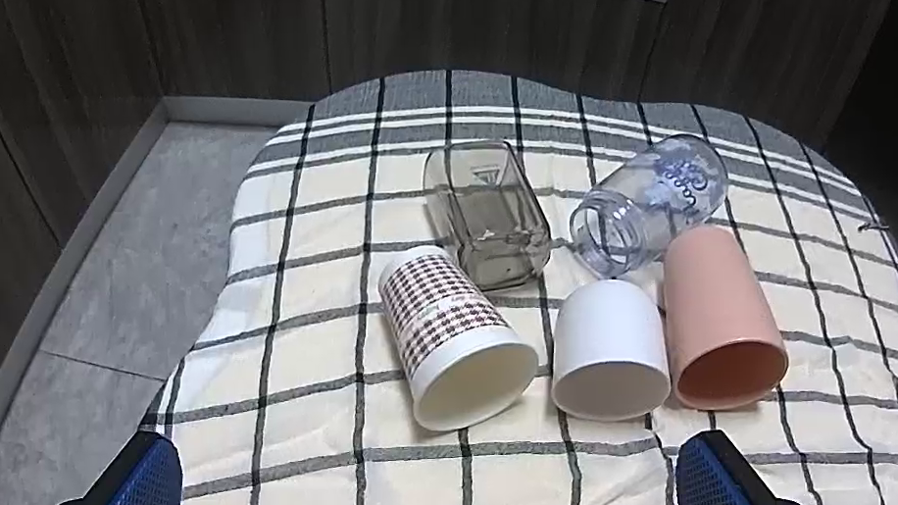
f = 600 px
<question>A tight bounding box around the white cup near [612, 372] must grow to also include the patterned paper cup near [465, 363]. Which side edge has to be pushed outward, the right or left one?
A: right
B: left</question>
<answer>B</answer>
<question>Suppose a light puff of air blows the patterned paper cup near [465, 363] slightly toward the camera's right. Do the patterned paper cup near [465, 363] and the pink cup near [716, 292] end up further apart or closer together?
A: closer together
B: further apart</question>
<answer>A</answer>
<question>With the camera held level facing north, which way from centre lies the white cup near [612, 372], east or west?
A: east
B: west</question>
<answer>A</answer>
<question>Suppose the planner flips the frame vertically. Which side, right or left, holds the pink cup near [716, 292]?
A: right
B: left</question>
<answer>A</answer>
